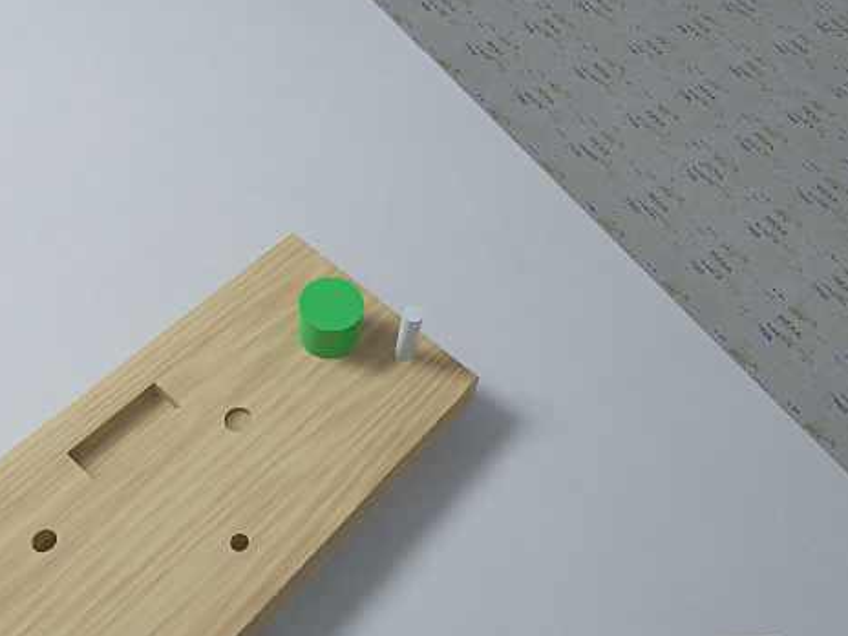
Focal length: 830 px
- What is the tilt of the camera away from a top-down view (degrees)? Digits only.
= 34
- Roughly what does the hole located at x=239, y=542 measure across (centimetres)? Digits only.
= 0.6
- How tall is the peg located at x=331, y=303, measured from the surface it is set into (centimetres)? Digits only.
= 2.0
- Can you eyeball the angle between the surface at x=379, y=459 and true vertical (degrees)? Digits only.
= 90
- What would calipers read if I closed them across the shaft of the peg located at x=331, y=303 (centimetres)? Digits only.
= 2.4
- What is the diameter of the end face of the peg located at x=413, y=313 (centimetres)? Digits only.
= 0.7
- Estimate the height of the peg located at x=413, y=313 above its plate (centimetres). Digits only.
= 2.8
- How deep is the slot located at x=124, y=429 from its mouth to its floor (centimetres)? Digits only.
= 0.7
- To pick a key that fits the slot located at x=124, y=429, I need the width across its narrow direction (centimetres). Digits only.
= 1.4
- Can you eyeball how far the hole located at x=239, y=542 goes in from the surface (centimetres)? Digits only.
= 0.7
